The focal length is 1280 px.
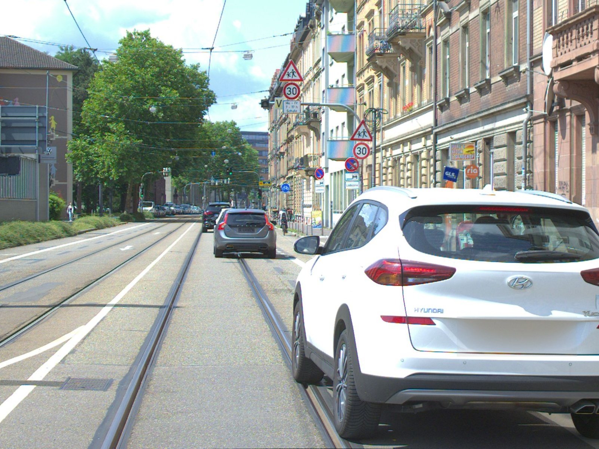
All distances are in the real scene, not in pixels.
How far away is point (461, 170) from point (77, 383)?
27.6 m

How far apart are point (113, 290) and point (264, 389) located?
1154cm

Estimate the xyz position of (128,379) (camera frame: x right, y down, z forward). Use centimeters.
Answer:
(-148, 134, 1114)

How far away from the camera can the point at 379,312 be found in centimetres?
745

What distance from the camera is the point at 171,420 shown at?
9.07 metres

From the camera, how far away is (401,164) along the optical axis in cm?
5375

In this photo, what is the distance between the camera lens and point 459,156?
35841mm

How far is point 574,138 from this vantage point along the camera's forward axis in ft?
90.1

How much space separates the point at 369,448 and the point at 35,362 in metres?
5.45

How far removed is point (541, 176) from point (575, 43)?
240 inches

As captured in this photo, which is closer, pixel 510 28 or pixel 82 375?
pixel 82 375

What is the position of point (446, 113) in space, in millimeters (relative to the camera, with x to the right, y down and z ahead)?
(4940, -3711, 43124)

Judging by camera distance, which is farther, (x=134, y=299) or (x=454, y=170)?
(x=454, y=170)

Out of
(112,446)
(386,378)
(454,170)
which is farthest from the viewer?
(454,170)

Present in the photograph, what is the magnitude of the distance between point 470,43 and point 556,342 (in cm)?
3280

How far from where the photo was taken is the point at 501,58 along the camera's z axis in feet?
117

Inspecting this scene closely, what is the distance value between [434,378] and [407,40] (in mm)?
40517

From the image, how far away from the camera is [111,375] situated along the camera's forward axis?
1126 cm

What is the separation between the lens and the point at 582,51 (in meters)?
24.0

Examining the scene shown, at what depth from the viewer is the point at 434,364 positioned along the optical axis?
720 centimetres

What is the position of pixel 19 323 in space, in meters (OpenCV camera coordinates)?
(-3.47, 1.22, 15.92)

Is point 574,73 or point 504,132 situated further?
point 504,132

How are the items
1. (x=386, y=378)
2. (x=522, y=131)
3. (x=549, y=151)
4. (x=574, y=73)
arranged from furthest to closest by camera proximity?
(x=522, y=131) > (x=549, y=151) > (x=574, y=73) > (x=386, y=378)
